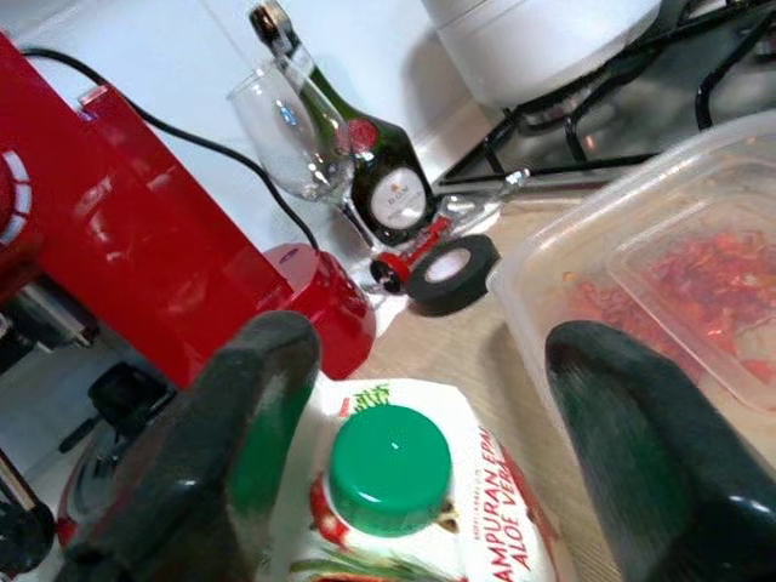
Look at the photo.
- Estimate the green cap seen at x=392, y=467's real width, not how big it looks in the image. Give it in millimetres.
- It's about 25 millimetres across.
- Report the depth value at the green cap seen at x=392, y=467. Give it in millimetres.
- Roughly 100 millimetres.
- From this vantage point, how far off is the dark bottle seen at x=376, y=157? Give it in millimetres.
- Depth: 447 millimetres.
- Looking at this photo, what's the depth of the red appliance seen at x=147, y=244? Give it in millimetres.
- Roughly 283 millimetres from the viewpoint.
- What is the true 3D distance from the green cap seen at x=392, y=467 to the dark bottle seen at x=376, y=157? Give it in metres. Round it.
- They're about 0.38 metres apart.
